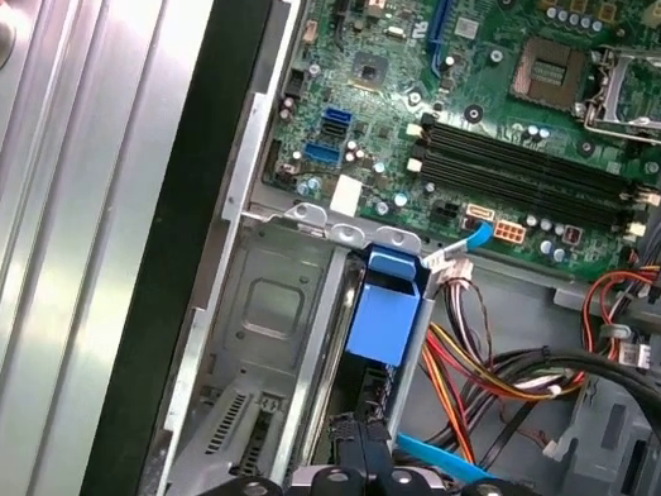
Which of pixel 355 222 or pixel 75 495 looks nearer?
pixel 355 222

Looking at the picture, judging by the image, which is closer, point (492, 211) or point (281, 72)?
point (281, 72)

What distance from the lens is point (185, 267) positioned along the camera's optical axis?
0.168 m

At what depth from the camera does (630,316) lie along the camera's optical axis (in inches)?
11.98

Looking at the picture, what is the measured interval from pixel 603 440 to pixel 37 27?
0.449 m

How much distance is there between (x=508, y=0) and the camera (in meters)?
0.322

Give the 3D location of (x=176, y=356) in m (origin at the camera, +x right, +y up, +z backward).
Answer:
(-0.053, -0.037, -0.170)

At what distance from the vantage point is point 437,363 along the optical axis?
280 mm

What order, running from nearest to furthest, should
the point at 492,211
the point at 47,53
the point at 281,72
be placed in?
the point at 281,72
the point at 492,211
the point at 47,53

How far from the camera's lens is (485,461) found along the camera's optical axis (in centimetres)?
32.4

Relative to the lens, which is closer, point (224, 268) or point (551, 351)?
point (224, 268)

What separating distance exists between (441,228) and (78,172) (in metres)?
0.251

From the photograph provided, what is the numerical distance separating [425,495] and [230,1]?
156mm

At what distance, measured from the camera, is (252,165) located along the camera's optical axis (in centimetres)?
17.4

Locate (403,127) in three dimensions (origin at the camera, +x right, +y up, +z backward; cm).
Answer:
(4.7, 7.8, -32.4)

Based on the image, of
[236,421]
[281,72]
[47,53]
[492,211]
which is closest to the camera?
[281,72]

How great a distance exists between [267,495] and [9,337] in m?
0.320

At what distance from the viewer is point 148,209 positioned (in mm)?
345

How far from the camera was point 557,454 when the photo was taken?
28.7 cm

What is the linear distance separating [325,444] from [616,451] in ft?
0.641

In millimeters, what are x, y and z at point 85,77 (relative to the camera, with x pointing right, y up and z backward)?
(-170, 118, -341)

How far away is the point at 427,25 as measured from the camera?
0.323m

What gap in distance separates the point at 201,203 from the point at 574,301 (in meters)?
0.267
